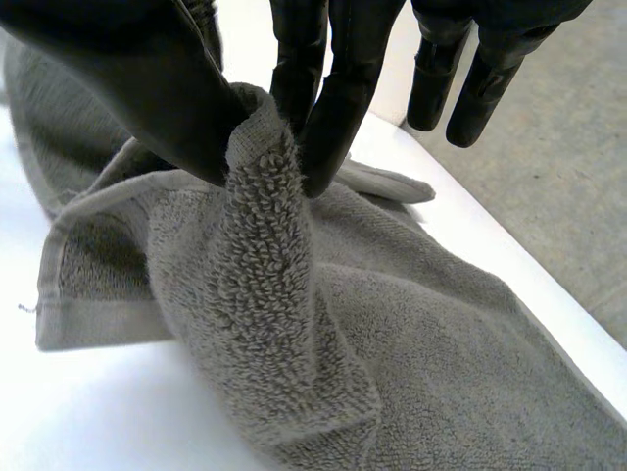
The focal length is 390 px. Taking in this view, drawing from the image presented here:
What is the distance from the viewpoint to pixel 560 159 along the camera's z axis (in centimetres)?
63.3

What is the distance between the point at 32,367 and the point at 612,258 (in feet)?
2.224

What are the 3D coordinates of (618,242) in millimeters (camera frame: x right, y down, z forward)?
(443, 15, 548)

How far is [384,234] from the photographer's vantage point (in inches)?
12.96

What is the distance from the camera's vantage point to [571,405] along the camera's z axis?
253 mm

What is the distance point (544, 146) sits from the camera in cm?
65.9

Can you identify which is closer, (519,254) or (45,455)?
(45,455)

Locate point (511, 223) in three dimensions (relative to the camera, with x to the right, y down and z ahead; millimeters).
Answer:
(359, -16, 684)

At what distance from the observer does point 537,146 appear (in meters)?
0.669

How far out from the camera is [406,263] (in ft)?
1.051

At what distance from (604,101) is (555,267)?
0.877ft

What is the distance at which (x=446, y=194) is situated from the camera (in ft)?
2.166

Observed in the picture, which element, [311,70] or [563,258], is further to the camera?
[563,258]

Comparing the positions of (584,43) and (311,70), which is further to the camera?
(584,43)

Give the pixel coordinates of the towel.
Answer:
[264, 246]

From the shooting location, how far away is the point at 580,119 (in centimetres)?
61.7

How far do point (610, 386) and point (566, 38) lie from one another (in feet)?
1.857

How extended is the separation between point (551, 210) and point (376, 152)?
304 millimetres
